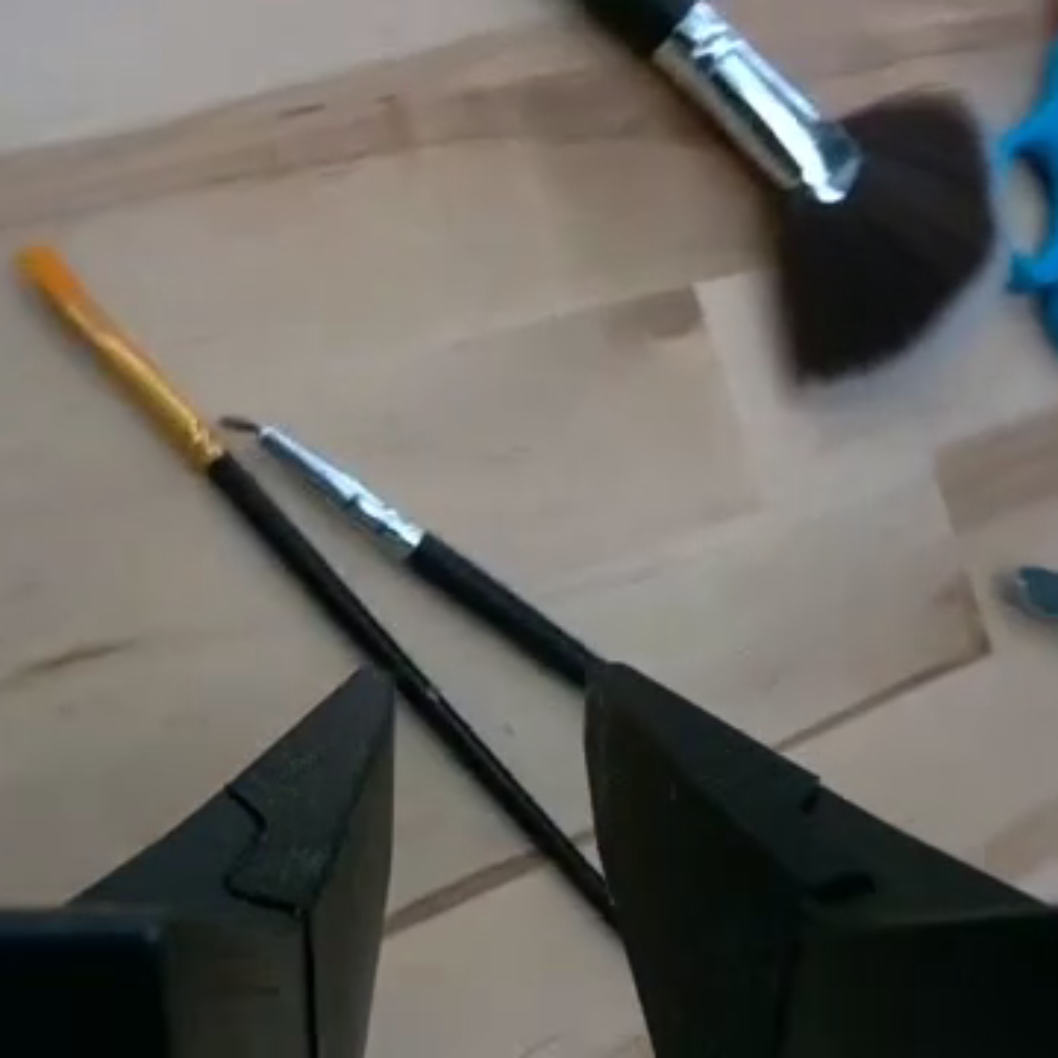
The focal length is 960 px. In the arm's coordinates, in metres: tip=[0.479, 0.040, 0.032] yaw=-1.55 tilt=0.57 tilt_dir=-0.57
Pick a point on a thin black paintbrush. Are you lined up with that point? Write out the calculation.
Thin black paintbrush: pixel (418, 548)
Where the gripper would land: (379, 688)
Offset right in the picture ≈ 0.005 m
Offset up in the picture ≈ 0.022 m
Picture right, in the arm's axes = (cos(yaw), sin(yaw)) = (cos(-1.55), sin(-1.55)) = (0.021, -1.000)
Picture up, in the arm's axes = (-sin(yaw), cos(yaw)) = (1.000, 0.021)
Move = offset right × picture right + offset up × picture up = 0.005 × (0.021, -1.000) + 0.022 × (1.000, 0.021) = (0.022, -0.005) m
New position = tip + move = (0.479, 0.040) + (0.022, -0.005) = (0.501, 0.035) m
Length of the move = √(0.022² + (-0.005)²) = 0.023 m
Lined up (within 0.02 m)? 0.023 ≥ 0.02, so no
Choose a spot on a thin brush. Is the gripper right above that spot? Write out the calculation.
Thin brush: pixel (39, 263)
Where the gripper would land: (379, 688)
Offset right in the picture ≈ -0.053 m
Offset up in the picture ≈ 0.062 m
Picture right, in the arm's axes = (cos(yaw), sin(yaw)) = (cos(-1.55), sin(-1.55)) = (0.021, -1.000)
Picture up, in the arm's axes = (-sin(yaw), cos(yaw)) = (1.000, 0.021)
Move = offset right × picture right + offset up × picture up = -0.053 × (0.021, -1.000) + 0.062 × (1.000, 0.021) = (0.061, 0.054) m
New position = tip + move = (0.479, 0.040) + (0.061, 0.054) = (0.540, 0.094) m
Length of the move = √(0.061² + 0.054²) = 0.081 m
Lined up (within 0.02 m)? 0.081 ≥ 0.02, so no
